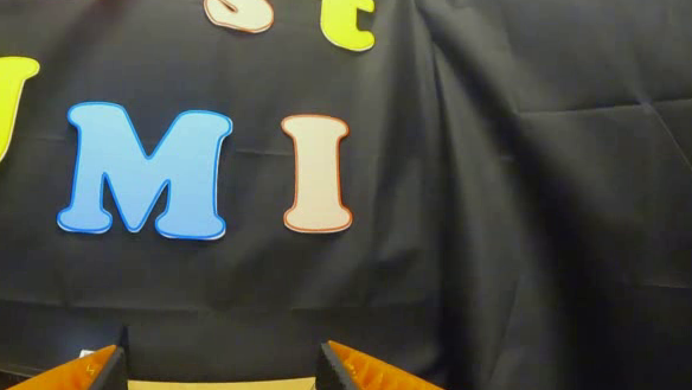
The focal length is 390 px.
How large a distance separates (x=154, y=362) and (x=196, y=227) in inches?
12.79

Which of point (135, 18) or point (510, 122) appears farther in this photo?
point (510, 122)

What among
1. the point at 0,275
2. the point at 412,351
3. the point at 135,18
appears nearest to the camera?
the point at 0,275

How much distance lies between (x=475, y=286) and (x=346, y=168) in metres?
0.45

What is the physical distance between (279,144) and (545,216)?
2.171 feet

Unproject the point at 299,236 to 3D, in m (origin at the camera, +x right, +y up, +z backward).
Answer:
(-0.098, -0.100, -0.801)

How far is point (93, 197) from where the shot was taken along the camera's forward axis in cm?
60.0

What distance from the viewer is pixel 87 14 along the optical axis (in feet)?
2.00

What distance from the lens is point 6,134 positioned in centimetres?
51.2

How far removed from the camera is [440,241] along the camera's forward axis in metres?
0.99

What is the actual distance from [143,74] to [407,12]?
0.87 m

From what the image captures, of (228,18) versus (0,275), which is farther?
(228,18)

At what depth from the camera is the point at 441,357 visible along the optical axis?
35.28 inches

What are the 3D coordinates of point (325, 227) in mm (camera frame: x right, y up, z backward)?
(-44, -79, -833)

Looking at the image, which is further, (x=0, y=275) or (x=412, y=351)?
(x=412, y=351)

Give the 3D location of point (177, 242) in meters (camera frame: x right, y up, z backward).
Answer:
(-0.321, -0.107, -0.674)

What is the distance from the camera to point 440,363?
0.89m

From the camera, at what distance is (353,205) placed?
87.7 cm

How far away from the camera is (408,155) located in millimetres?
987

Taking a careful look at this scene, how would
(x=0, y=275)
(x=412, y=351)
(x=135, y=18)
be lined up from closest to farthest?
1. (x=0, y=275)
2. (x=135, y=18)
3. (x=412, y=351)

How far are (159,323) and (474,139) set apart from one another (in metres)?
0.91

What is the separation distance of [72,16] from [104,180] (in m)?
0.45

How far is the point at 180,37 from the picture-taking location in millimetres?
719
